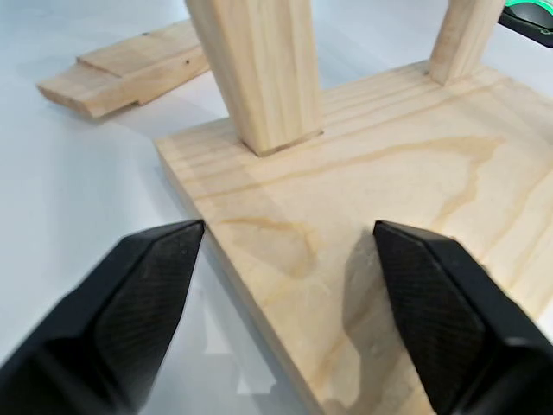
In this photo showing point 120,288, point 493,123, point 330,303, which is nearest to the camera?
point 120,288

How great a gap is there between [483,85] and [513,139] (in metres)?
0.062

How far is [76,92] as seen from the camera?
0.603 feet

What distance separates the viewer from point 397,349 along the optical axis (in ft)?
0.262

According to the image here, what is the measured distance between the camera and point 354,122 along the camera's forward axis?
0.147m

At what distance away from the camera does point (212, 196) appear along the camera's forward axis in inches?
4.53

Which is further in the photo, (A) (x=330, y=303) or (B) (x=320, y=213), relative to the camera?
(B) (x=320, y=213)

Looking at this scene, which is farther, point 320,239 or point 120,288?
point 320,239

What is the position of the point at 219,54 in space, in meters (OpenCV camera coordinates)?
(-0.026, -0.067, 0.107)

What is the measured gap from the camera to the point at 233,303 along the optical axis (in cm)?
11.8

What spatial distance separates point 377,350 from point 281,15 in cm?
12.4

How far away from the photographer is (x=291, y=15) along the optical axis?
0.103 m

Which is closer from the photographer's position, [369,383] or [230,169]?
[369,383]

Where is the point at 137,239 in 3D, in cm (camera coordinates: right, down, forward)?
(-3.8, 0.5, 7.0)

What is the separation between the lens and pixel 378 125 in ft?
0.475

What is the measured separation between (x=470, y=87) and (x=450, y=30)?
39mm

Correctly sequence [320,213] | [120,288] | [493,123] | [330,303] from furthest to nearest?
[493,123], [320,213], [330,303], [120,288]

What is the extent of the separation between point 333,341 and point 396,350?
19mm

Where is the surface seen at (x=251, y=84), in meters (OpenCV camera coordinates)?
(-0.013, -0.058, 0.113)

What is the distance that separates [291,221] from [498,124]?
137 millimetres

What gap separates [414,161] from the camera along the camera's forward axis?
128 mm

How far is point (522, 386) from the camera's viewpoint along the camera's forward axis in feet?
0.155

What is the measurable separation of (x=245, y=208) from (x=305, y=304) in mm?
47
